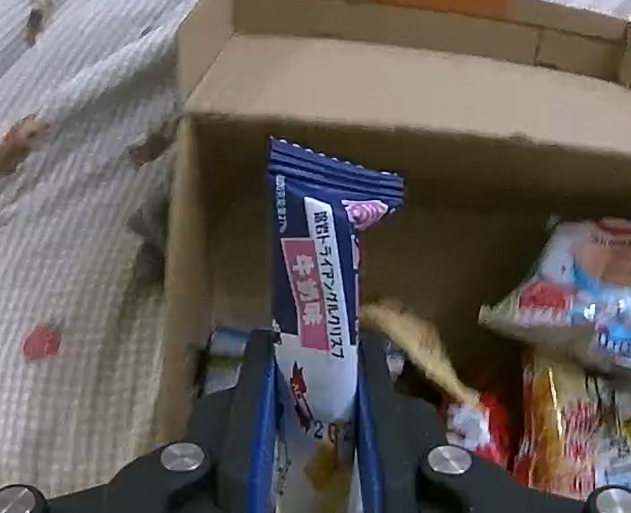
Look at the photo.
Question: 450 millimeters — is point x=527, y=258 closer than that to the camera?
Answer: yes

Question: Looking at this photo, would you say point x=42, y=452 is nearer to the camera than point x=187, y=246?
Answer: no

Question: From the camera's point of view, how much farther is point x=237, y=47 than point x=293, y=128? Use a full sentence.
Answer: Along the optical axis, point x=237, y=47 is offset behind point x=293, y=128 by 94 millimeters.

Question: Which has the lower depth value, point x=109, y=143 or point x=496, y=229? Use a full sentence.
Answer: Between point x=109, y=143 and point x=496, y=229, the one closer to the camera is point x=496, y=229.

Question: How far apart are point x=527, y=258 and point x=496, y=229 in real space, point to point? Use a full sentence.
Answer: Between point x=527, y=258 and point x=496, y=229, the distance is 25 millimeters.

